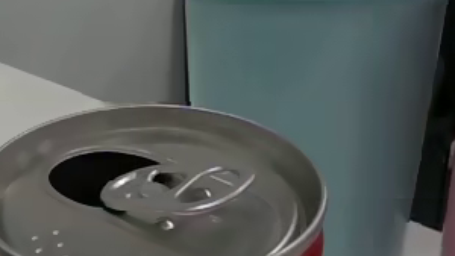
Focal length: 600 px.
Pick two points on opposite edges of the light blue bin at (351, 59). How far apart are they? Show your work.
True size ≈ 13.9 cm
Edge pixels: (191, 98), (420, 143)
Apparent size = sqrt((420 - 191)^2 + (143 - 98)^2) = 233 px
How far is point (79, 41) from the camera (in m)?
1.723
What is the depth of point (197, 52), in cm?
35.8
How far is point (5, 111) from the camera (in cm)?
73.5
